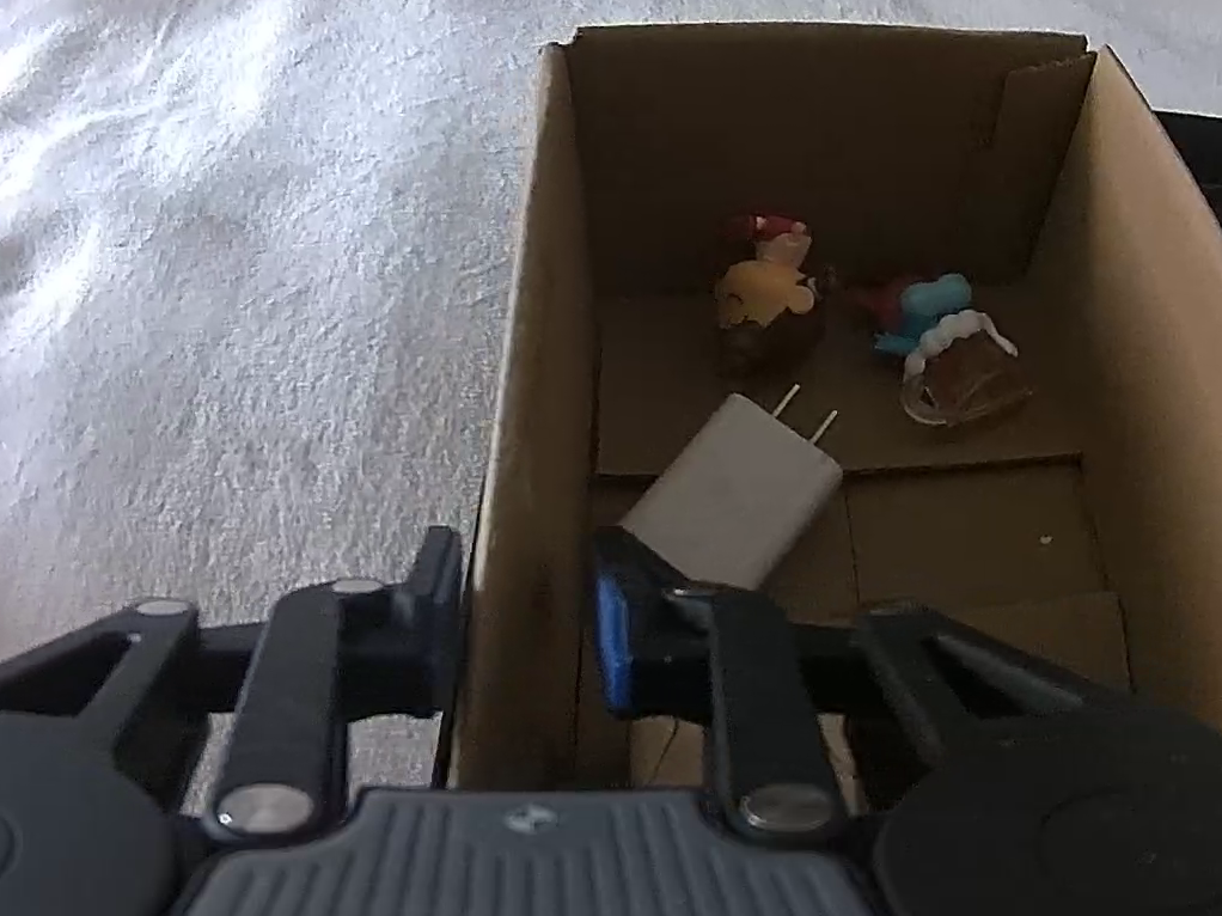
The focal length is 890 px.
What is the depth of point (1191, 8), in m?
0.370
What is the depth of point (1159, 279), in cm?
16.6
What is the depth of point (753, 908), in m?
0.048
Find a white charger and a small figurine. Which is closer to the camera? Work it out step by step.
White charger: at (746, 486), depth ≈ 20.0 cm
Small figurine: at (765, 297), depth ≈ 22.4 cm
Comparison: 20.0 < 22.4
Answer: white charger
